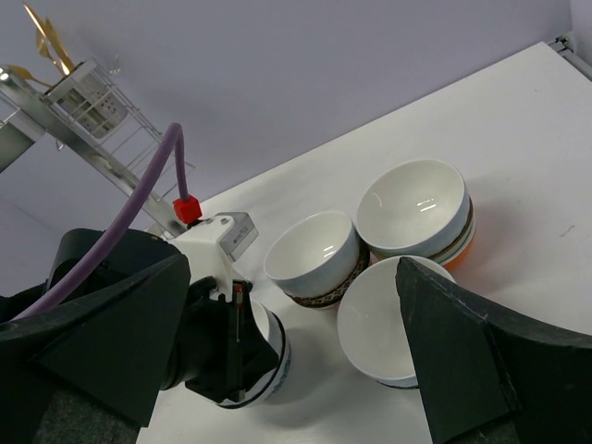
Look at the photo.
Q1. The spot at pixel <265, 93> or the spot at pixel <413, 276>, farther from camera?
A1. the spot at pixel <265, 93>

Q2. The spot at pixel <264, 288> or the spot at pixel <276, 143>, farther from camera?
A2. the spot at pixel <276, 143>

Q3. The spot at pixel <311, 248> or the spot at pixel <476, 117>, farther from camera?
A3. the spot at pixel <476, 117>

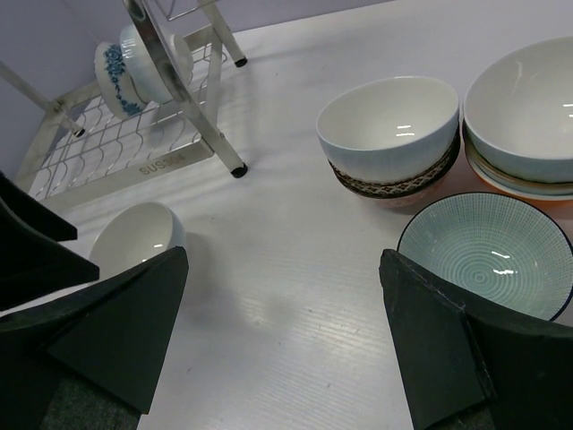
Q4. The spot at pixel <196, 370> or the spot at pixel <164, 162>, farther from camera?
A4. the spot at pixel <164, 162>

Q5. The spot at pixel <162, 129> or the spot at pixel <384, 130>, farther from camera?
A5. the spot at pixel <162, 129>

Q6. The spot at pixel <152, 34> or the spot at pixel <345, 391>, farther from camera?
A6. the spot at pixel <152, 34>

